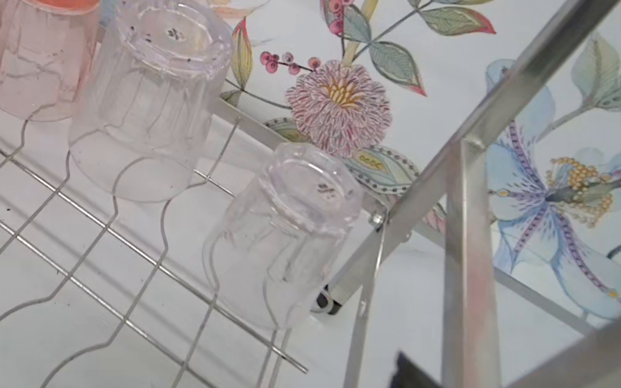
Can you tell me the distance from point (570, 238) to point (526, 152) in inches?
3.25

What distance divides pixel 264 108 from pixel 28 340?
31.8 cm

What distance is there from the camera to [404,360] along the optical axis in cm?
11.8

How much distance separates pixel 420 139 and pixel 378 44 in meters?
0.09

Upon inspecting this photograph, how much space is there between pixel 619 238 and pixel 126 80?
43.6 cm

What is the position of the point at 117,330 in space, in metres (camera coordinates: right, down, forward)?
(-0.109, 0.075, 0.293)

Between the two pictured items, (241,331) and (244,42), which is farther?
(244,42)

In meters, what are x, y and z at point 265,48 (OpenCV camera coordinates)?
(-0.041, -0.128, 0.490)

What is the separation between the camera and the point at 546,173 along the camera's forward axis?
1.705ft

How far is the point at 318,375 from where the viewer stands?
14.00 inches

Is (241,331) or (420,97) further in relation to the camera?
(420,97)

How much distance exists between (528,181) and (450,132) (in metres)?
0.07

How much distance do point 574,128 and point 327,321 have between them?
0.25 m

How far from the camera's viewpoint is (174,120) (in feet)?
0.89

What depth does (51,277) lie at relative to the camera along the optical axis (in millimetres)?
289

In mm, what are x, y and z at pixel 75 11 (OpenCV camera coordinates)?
(-126, -94, 256)

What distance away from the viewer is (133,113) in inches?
10.81

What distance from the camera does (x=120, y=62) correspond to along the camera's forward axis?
0.26 meters

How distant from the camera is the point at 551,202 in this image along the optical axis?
1.746ft

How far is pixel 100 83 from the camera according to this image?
27.1cm
